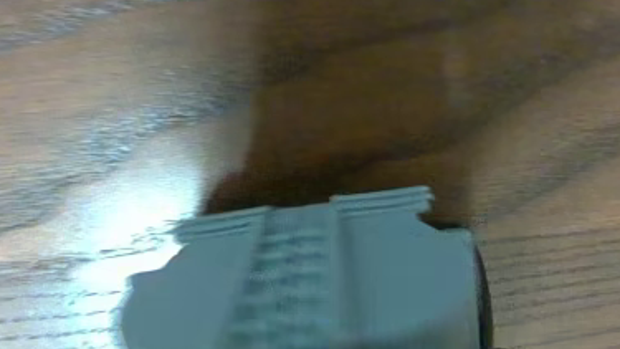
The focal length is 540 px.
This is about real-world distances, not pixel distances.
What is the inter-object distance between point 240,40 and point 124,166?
3.9 centimetres

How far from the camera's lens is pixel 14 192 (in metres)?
0.124

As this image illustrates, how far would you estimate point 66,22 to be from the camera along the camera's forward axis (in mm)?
112

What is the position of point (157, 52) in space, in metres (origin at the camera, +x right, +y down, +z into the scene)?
(-0.032, -0.025, 0.114)

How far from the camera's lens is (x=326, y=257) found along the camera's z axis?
3.27 inches

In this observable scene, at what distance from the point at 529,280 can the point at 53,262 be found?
116 mm

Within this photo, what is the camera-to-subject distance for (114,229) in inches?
4.98

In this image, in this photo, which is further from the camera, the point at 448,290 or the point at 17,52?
the point at 17,52

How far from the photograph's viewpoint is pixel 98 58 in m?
0.114

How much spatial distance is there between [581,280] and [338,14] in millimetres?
86

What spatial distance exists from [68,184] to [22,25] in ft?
0.115

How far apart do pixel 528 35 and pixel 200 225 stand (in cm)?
8.2

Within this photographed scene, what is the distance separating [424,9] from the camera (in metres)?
0.110

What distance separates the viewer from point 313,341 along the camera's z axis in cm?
6.5

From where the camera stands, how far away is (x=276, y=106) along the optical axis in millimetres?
117

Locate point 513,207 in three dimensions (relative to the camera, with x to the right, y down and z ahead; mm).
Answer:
(47, 8, 123)

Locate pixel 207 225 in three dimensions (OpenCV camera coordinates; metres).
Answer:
(-0.023, 0.012, 0.122)

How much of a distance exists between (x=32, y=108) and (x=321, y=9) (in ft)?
0.217

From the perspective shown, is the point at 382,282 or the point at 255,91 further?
the point at 255,91

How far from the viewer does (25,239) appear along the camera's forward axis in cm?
12.8
